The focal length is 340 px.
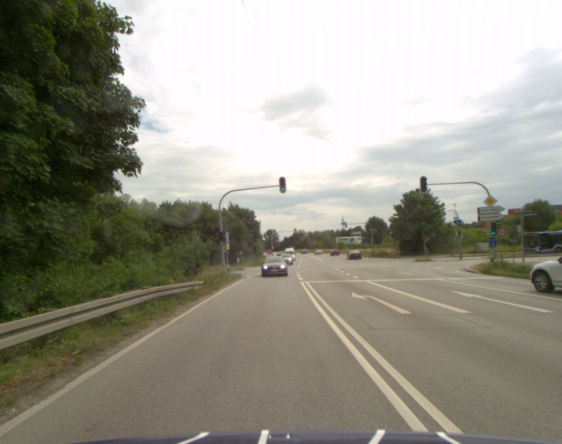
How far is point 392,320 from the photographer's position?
8.17m

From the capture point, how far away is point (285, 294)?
13982mm

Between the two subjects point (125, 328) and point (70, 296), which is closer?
point (125, 328)

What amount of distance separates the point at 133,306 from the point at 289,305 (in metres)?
5.00

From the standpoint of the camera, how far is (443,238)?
5685 cm

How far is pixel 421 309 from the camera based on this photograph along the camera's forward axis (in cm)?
954

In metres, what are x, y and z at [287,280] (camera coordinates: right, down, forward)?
(0.37, 3.73, 21.55)

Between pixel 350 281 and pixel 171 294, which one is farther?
pixel 350 281

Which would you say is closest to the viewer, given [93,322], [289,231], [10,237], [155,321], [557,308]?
[93,322]

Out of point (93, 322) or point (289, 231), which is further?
point (289, 231)

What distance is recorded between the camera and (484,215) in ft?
72.9

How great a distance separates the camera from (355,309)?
31.9 ft

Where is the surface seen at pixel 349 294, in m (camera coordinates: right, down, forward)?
(2.67, 2.88, 13.46)

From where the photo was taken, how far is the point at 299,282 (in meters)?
19.1

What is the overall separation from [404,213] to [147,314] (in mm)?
52325

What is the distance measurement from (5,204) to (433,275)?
71.9 ft

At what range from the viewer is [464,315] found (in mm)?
8578

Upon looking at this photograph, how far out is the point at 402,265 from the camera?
33671 millimetres

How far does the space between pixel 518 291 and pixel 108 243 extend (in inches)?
843

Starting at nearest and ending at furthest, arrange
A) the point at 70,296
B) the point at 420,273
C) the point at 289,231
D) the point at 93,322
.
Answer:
1. the point at 93,322
2. the point at 70,296
3. the point at 420,273
4. the point at 289,231

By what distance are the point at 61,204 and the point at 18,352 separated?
4.82 meters

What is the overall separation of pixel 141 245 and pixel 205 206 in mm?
41285

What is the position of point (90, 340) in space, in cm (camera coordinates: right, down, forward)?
(-340, 209, 572)
